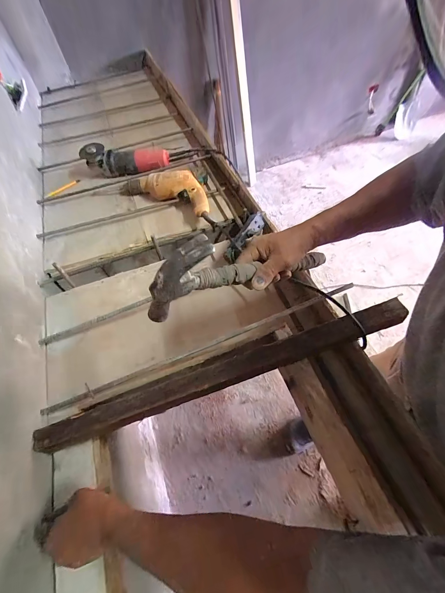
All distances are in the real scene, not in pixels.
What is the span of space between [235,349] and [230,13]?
179.3 centimetres

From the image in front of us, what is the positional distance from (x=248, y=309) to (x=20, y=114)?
42.95 inches

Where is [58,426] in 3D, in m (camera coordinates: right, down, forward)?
(-0.268, 0.213, 0.434)

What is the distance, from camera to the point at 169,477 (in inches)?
41.43

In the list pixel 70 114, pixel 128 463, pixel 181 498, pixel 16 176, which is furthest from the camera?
pixel 70 114

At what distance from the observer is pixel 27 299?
57.5cm

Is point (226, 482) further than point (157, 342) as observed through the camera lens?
Yes

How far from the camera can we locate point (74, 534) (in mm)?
342

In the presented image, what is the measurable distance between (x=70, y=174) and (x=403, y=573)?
119.5cm

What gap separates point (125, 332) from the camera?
0.59 meters

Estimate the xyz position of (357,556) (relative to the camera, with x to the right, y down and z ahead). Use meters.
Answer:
(0.100, 0.193, 0.198)

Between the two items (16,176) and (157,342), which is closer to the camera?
(157,342)

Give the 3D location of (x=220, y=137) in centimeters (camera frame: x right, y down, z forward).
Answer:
(-1.5, -112.5, 188.3)

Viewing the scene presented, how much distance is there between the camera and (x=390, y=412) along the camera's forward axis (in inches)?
17.90

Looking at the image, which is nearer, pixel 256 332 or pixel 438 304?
pixel 438 304

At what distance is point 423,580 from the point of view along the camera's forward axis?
16.4cm

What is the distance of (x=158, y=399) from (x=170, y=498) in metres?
0.84

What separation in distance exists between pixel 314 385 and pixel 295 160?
7.871ft

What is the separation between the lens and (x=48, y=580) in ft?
1.28

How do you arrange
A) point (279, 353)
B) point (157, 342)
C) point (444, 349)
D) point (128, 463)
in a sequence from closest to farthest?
point (444, 349)
point (279, 353)
point (157, 342)
point (128, 463)

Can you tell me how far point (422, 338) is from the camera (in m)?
0.33

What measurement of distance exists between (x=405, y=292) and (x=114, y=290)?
5.197ft

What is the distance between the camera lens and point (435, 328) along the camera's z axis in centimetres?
29.4
